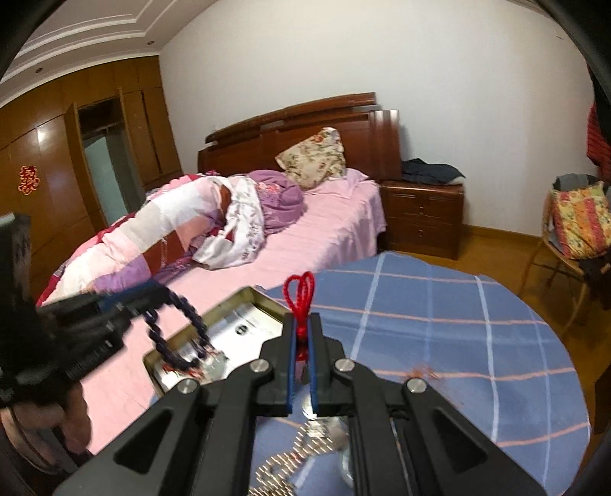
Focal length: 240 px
**Measure how far the surface at (119,213) and the surface at (304,347) are from each other.**
That's roughly 12.3 feet.

**How far away from the viewer does the surface at (304,347) sit?**
Estimated at 0.4 feet.

**The surface at (395,291) is how far from the camera?**
Looks like 1.1 feet.

**What's the depth of the surface at (354,84) in this frame?**
Roughly 4.3 feet from the viewpoint.

